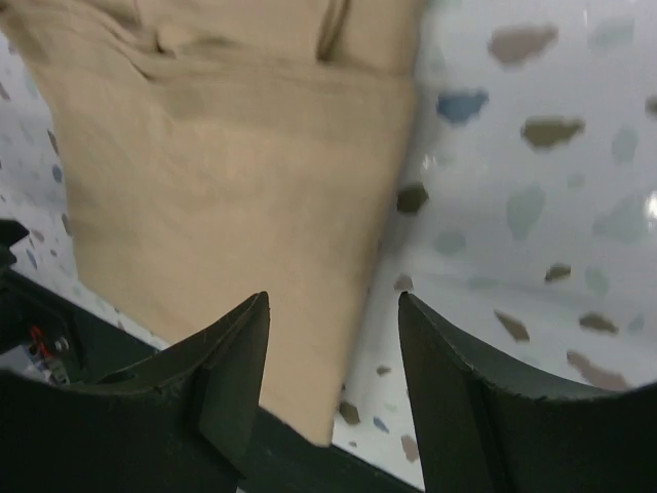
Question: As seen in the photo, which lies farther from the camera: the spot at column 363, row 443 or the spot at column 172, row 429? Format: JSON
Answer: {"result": "spot at column 363, row 443"}

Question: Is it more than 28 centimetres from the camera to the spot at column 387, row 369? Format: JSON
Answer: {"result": false}

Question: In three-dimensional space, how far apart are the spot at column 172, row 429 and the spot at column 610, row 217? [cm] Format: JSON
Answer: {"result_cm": 14.8}

